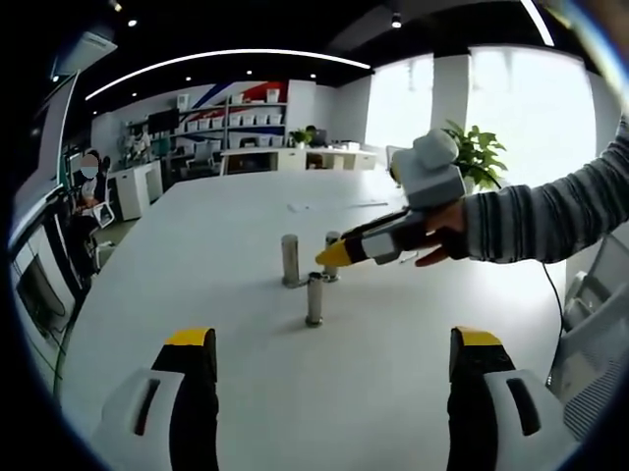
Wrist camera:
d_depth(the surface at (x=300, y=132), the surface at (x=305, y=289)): 268.9 centimeters
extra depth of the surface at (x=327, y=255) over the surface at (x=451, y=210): 6.1 centimeters
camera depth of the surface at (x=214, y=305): 21.1 centimeters
